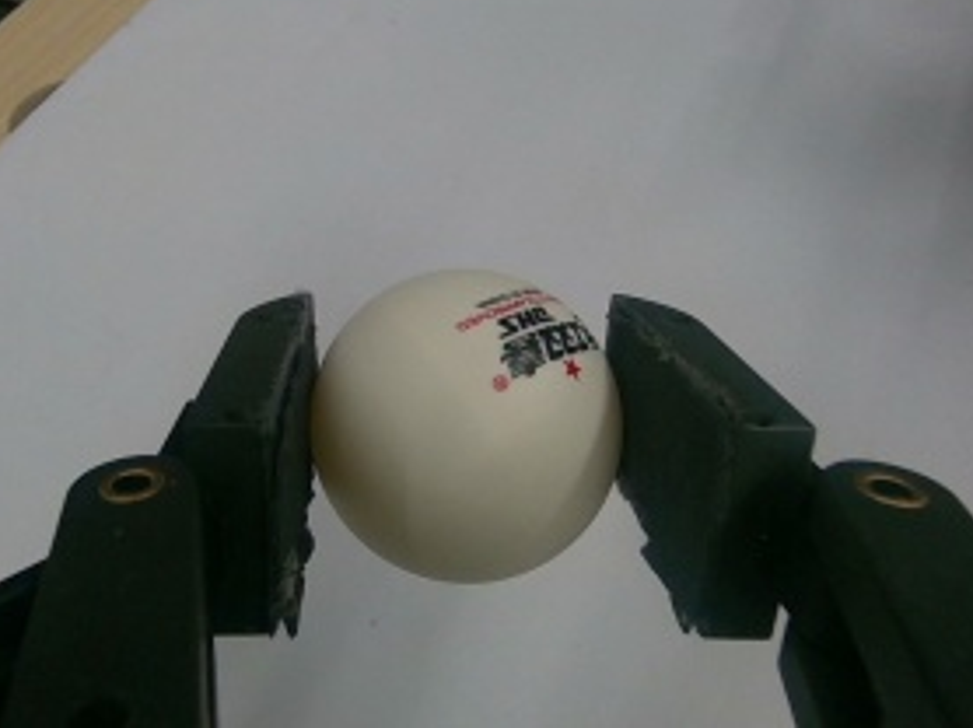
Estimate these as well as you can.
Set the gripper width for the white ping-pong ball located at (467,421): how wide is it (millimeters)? 33 millimeters
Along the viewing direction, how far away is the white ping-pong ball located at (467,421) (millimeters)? 72 millimeters
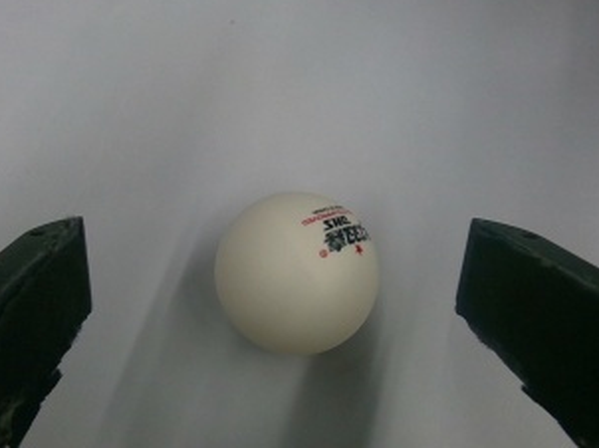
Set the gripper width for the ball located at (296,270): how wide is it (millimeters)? 37 millimeters
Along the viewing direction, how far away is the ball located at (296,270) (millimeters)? 91 millimeters
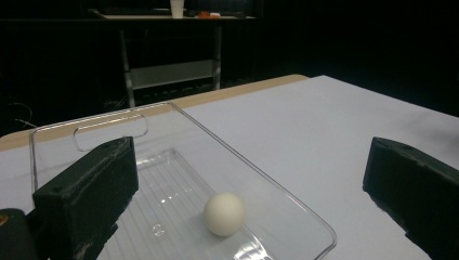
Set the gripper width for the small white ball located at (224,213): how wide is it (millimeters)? 39 millimeters
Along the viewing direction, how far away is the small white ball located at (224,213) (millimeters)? 216 millimeters
